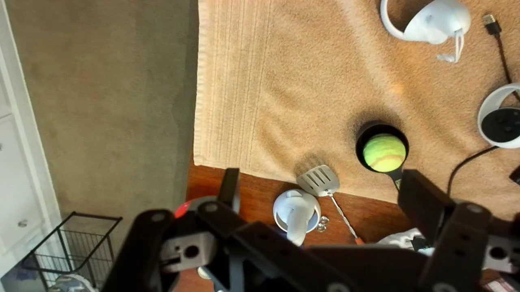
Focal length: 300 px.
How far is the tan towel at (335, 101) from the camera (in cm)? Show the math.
Real size ≈ 45.9 cm
Edges: (196, 101), (482, 101)
Apparent size = 482 − 196 = 286 px
Distance = focal length × real size / apparent size = 300 × 45.9 / 286 = 48.1 cm
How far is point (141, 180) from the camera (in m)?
1.57
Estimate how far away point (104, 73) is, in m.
1.33
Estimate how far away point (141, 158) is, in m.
1.51
